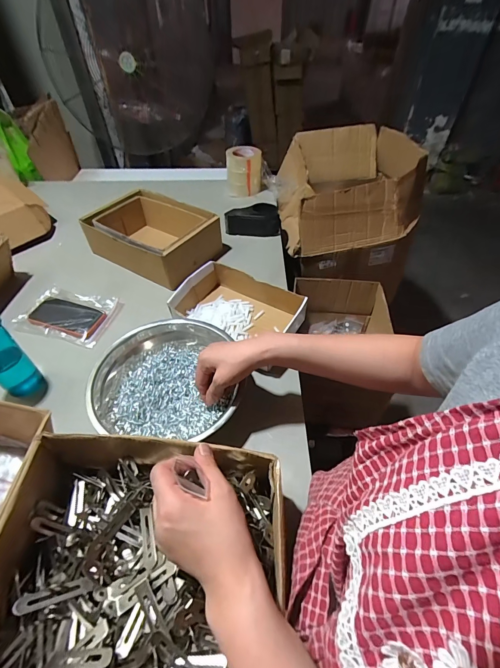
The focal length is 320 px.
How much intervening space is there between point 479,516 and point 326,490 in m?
0.24

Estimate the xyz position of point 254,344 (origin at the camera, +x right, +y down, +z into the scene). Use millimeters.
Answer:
(7, 14, 455)

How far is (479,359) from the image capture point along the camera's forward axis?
0.750ft

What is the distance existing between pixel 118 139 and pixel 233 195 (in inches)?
54.85

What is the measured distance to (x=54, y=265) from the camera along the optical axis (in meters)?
0.84

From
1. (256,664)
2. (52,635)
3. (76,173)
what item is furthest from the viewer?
(76,173)

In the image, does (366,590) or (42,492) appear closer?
(366,590)

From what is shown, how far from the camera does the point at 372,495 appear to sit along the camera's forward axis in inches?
8.69

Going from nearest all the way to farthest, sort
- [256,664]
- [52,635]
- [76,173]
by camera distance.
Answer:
[256,664] → [52,635] → [76,173]

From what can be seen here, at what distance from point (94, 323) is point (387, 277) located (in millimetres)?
1730

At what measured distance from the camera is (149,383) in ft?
1.84

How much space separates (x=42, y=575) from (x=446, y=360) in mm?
502

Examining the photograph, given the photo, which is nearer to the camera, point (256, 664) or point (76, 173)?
point (256, 664)

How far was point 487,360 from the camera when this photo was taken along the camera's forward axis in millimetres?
223

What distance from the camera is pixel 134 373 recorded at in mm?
587

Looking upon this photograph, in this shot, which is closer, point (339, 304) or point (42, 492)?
point (42, 492)

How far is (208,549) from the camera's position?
0.28m

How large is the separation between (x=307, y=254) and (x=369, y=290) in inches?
8.13

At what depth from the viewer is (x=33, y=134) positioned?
110.4cm

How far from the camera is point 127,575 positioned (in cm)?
37.3

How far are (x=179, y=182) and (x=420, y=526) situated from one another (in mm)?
1209

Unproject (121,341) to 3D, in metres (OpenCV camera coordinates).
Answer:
(-0.223, 0.014, 0.565)

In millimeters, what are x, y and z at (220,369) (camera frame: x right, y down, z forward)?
(-43, 50, 462)
